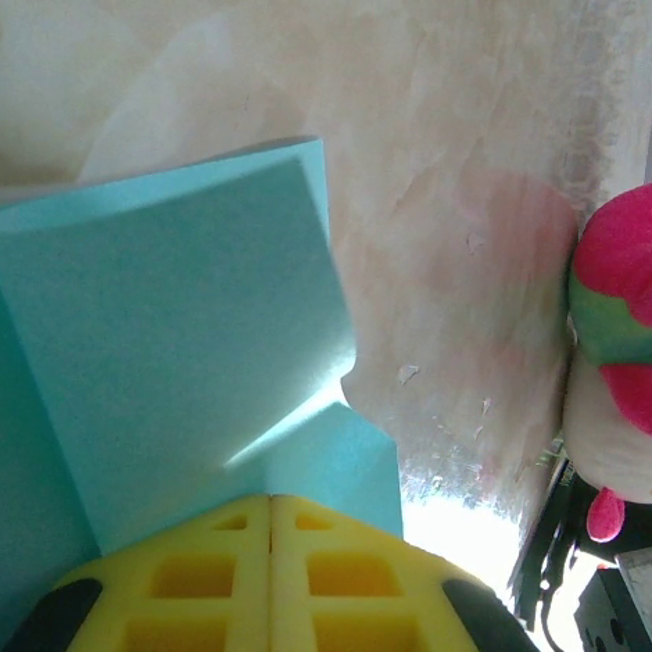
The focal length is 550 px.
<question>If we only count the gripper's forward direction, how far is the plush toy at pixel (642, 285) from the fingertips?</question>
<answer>Around 156 millimeters.</answer>
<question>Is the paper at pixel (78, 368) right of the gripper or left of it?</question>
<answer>Left.</answer>
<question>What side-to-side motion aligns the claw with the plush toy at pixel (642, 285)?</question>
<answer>166 millimeters right.</answer>
